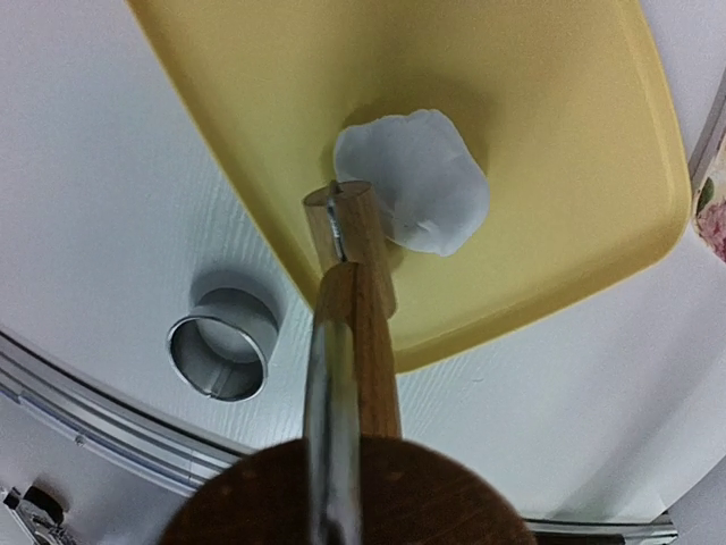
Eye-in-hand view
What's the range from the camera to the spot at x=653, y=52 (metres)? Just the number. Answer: 0.135
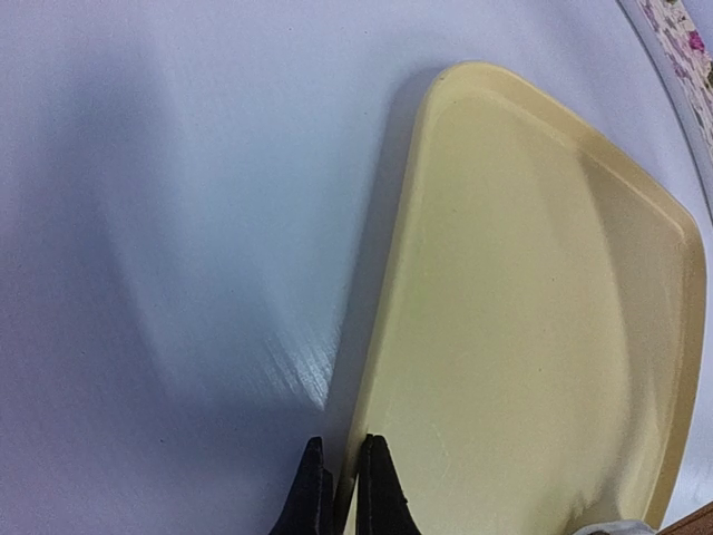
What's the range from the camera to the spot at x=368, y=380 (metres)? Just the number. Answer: 0.102
